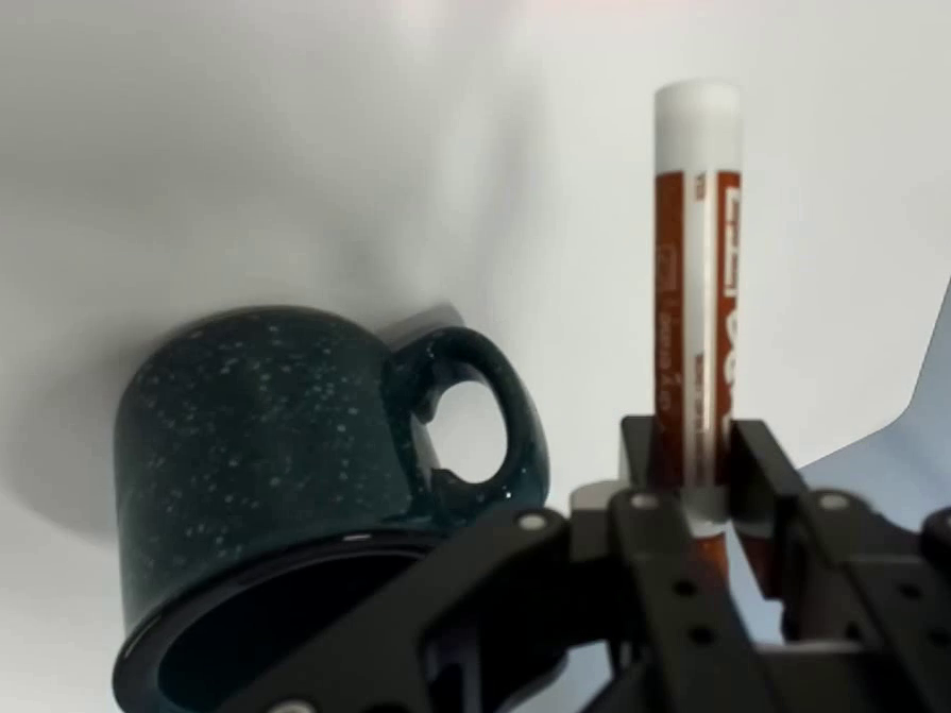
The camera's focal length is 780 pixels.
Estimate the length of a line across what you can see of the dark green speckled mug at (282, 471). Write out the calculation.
True span ≈ 12.3 cm
Edges: (123, 583), (480, 334)
Span in the image = √((480 - 123)² + (583 - 334)²) = 435 px
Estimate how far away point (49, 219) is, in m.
0.197
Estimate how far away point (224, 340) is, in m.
0.228
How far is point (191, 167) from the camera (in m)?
0.202
